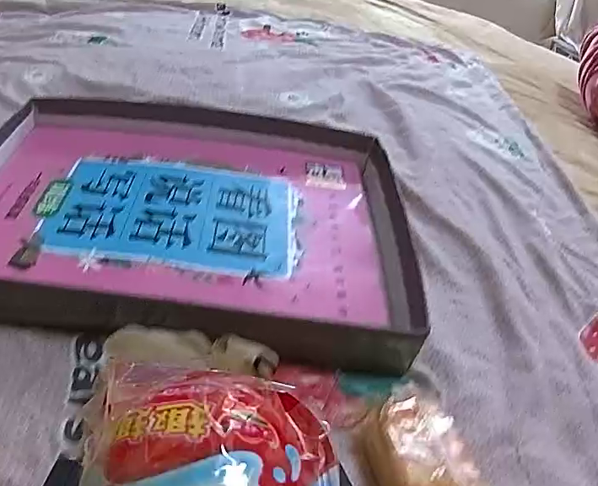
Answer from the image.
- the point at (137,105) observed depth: 41.7 centimetres
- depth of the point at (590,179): 60.4 centimetres
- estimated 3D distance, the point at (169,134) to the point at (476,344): 29.5 centimetres
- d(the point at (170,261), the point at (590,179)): 56.1 centimetres
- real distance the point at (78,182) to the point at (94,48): 30.1 centimetres
